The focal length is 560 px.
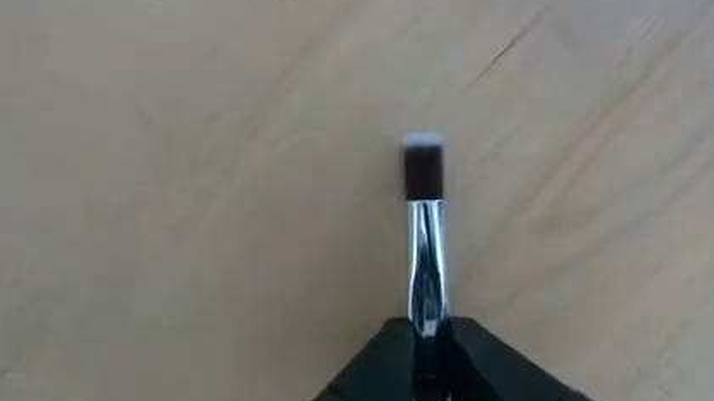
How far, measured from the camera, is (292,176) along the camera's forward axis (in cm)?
8.8

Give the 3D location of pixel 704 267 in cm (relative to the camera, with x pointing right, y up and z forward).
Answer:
(5.9, -1.1, 9.2)

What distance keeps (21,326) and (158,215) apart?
28mm

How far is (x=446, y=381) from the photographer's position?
0.089m

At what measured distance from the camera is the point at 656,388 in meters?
0.091

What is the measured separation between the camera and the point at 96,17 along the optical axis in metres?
0.086

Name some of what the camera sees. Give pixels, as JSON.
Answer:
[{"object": "brush", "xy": [426, 267]}]

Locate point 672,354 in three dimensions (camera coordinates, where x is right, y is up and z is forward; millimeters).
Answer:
(53, -26, 91)

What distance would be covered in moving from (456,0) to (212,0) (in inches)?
1.49

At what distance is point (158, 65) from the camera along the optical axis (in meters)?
0.087

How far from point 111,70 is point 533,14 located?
66 mm

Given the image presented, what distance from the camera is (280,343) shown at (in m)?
0.088

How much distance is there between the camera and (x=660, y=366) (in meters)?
0.091

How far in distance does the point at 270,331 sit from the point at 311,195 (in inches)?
0.90

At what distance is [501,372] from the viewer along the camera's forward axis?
0.247ft
